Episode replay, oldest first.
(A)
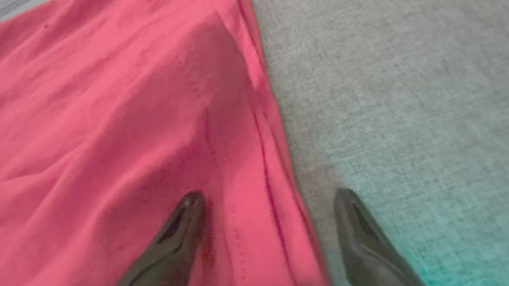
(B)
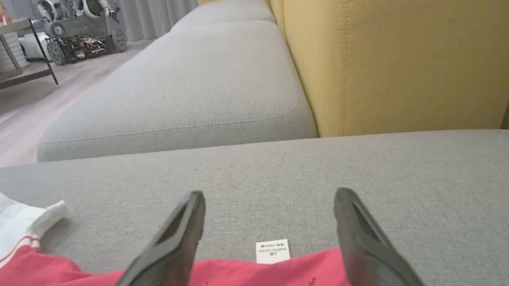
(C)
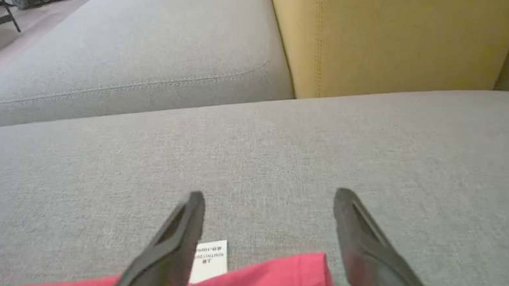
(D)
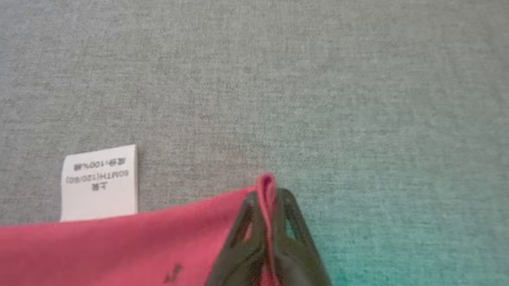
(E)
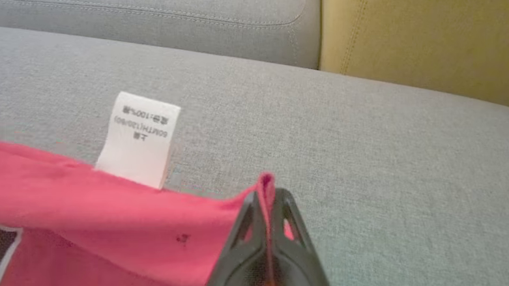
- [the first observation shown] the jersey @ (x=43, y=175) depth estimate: 0.124 m
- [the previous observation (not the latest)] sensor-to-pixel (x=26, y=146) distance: 0.123 m
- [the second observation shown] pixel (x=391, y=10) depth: 0.454 m
